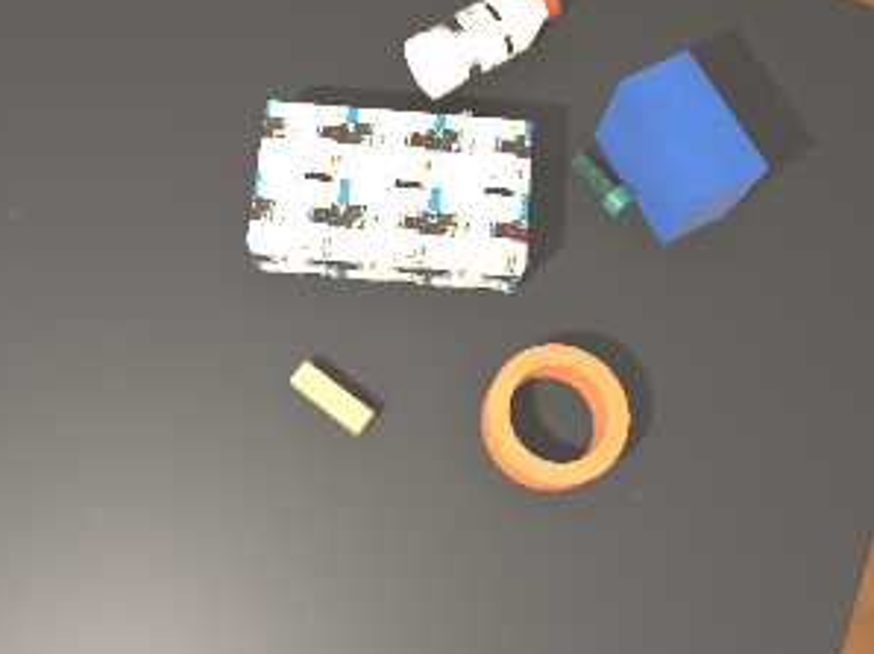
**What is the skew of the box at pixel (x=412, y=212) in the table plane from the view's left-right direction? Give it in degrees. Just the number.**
4

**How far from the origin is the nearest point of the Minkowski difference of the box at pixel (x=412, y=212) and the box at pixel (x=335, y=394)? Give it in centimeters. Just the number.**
8

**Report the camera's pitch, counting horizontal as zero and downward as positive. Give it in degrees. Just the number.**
75

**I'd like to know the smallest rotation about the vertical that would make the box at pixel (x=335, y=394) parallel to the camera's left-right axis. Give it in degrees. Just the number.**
36

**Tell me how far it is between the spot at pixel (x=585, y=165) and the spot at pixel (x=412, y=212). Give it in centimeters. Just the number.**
18

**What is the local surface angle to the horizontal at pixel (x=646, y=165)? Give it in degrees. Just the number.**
90

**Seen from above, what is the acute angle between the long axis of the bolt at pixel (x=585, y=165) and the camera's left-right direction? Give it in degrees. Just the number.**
49

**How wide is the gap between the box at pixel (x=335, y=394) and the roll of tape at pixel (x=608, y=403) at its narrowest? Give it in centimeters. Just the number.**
9

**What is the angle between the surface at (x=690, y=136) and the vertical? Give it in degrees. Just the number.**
90

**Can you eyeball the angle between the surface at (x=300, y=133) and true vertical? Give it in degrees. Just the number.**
90

